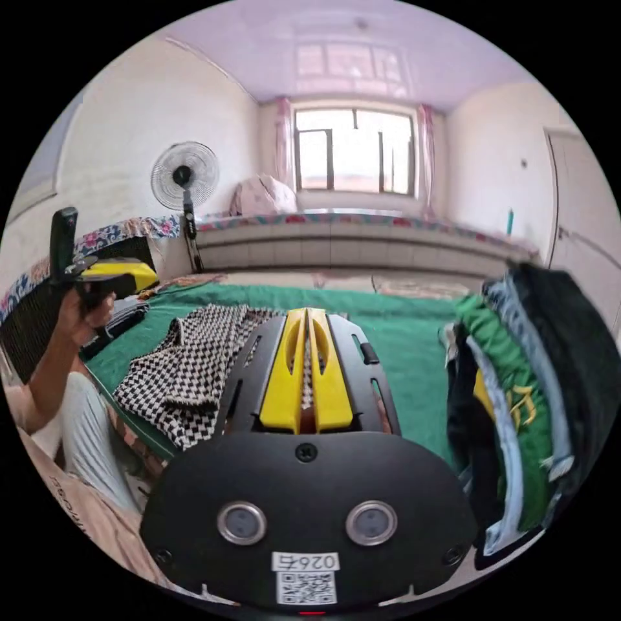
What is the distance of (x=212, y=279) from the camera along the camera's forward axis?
1.19m

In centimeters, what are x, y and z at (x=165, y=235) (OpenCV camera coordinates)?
(-139.3, -73.9, 128.8)

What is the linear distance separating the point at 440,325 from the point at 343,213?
122.0 centimetres

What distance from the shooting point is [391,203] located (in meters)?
3.06

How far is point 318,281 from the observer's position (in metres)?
1.11

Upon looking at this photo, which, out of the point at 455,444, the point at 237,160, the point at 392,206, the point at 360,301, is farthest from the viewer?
the point at 392,206

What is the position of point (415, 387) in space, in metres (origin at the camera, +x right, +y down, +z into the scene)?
(0.282, 0.201, 0.436)

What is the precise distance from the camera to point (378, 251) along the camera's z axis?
1561 mm

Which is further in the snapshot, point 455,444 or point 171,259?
point 171,259

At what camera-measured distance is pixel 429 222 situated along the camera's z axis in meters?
1.36

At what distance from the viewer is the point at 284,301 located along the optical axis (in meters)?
0.86

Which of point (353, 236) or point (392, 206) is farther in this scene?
point (392, 206)

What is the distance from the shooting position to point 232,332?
0.63m

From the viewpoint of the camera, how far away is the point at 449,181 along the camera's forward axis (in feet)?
8.07

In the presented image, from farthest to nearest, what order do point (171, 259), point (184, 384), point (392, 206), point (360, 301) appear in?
point (392, 206) > point (171, 259) > point (360, 301) > point (184, 384)

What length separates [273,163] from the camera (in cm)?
280.9

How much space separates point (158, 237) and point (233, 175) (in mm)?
1793

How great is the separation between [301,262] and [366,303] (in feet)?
3.48

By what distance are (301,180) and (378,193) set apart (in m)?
1.59

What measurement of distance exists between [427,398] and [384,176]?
13.461ft

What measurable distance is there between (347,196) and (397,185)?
1121 mm

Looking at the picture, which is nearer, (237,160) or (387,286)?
(387,286)

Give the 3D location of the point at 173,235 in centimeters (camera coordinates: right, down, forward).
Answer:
(-137.6, -77.4, 137.0)
